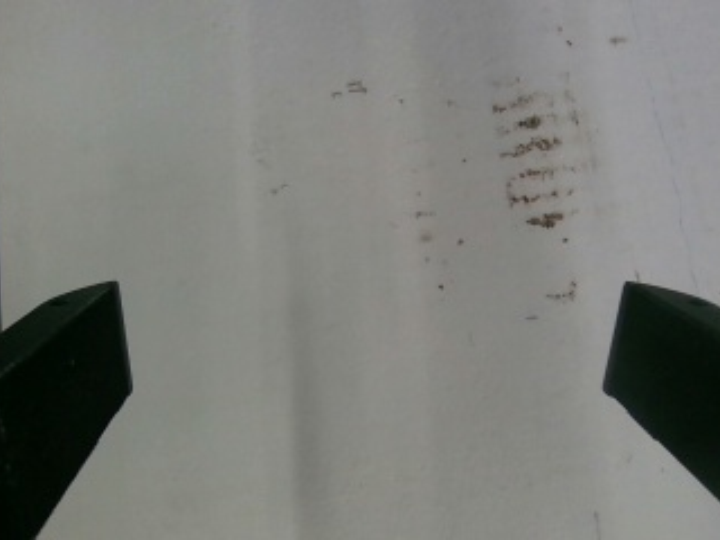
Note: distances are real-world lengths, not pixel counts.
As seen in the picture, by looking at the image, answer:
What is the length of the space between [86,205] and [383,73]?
14.5 centimetres

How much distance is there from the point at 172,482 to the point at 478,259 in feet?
0.525

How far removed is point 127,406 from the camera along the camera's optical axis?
0.643 ft

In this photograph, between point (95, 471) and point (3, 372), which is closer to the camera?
point (3, 372)

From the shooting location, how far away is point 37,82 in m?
0.207

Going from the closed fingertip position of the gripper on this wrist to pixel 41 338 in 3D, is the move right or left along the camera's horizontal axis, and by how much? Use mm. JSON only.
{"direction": "left", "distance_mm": 46}

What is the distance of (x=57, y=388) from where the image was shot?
7.0 cm

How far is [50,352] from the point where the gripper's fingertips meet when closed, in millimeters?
64

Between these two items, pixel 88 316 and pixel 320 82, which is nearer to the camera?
pixel 88 316

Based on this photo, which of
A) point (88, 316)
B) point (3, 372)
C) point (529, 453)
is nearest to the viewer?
point (3, 372)

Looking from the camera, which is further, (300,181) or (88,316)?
(300,181)

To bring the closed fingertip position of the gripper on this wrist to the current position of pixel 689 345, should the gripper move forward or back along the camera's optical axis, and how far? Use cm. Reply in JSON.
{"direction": "back", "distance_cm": 3.2}

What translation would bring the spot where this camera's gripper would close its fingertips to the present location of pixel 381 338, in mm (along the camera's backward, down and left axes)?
(-98, 23, -9)

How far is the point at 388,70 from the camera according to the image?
0.225 m

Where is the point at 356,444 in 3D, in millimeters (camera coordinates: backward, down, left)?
(-205, 73, 2)

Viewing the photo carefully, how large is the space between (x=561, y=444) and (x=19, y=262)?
0.244 m

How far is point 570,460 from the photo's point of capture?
0.701 feet

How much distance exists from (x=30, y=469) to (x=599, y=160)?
0.240 metres

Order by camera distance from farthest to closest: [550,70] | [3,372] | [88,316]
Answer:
[550,70] > [88,316] > [3,372]

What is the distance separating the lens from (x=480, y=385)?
21.3 cm

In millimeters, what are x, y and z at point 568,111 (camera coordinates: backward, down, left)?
(-232, -73, -95)

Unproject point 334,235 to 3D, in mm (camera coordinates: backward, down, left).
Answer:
(-214, -15, 12)

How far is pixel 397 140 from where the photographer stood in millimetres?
222

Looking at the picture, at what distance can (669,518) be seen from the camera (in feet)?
0.706

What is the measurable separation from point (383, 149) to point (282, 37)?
0.231 ft

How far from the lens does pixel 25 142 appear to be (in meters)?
0.204

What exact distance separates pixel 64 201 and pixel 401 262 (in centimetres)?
15.0
